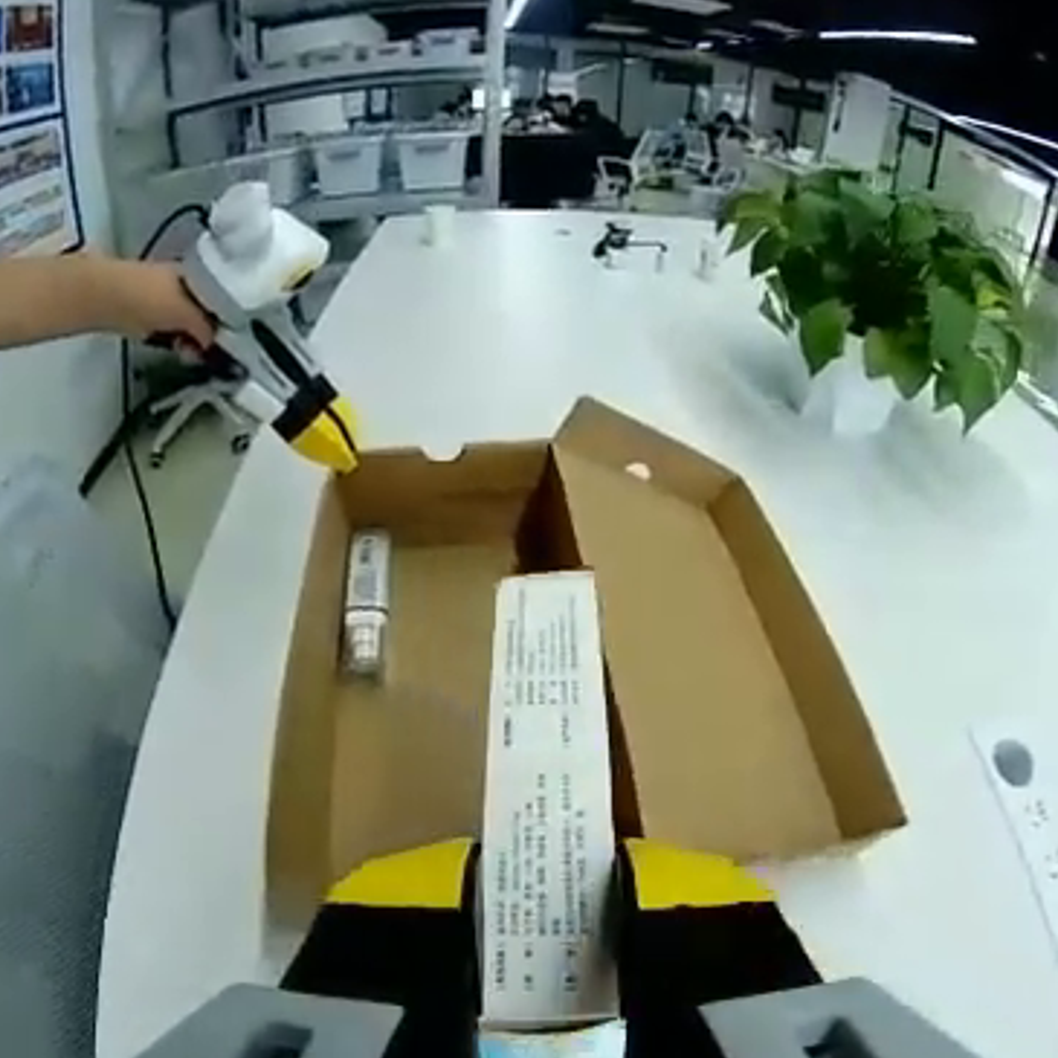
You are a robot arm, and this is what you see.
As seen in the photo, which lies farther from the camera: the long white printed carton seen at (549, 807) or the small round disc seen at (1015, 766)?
Looks like the small round disc.
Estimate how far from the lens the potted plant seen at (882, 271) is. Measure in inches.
It's roughly 18 inches from the lens.
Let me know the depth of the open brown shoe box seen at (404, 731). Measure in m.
Approximately 0.35 metres.
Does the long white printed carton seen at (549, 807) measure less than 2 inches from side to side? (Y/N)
Y
